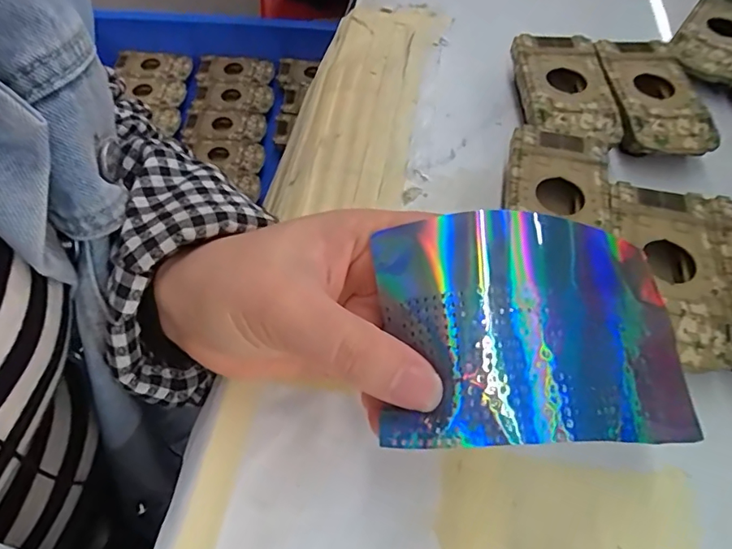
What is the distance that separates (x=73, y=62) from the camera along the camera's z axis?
0.174 m

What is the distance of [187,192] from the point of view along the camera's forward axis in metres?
0.211

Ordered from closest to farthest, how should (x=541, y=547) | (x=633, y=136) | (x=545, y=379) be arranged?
(x=545, y=379), (x=541, y=547), (x=633, y=136)

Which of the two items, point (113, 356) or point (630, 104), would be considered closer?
point (113, 356)

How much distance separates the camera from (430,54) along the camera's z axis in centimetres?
36.2

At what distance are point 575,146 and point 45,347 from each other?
26.5 centimetres

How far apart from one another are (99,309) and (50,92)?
0.283 feet

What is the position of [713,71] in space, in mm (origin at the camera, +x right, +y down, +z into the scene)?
(227, -133, 332)

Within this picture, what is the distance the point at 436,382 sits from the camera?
157 mm

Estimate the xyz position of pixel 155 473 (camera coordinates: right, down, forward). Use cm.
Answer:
(-11.8, 11.2, 28.6)

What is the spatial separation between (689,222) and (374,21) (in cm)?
25.6

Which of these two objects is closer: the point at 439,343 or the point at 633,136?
the point at 439,343

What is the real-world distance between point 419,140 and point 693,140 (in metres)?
0.155

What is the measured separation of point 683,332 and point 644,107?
151mm

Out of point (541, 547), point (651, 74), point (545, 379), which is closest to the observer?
point (545, 379)

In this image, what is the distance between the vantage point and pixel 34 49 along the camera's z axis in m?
0.165

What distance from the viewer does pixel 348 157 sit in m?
0.295

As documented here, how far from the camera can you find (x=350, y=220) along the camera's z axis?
0.630 ft

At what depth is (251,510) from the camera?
0.196m

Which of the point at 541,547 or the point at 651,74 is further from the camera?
the point at 651,74

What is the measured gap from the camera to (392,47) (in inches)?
14.16

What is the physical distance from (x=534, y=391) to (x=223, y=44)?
0.682 m

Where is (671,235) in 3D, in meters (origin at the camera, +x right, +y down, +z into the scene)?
(0.149, -0.019, 0.247)
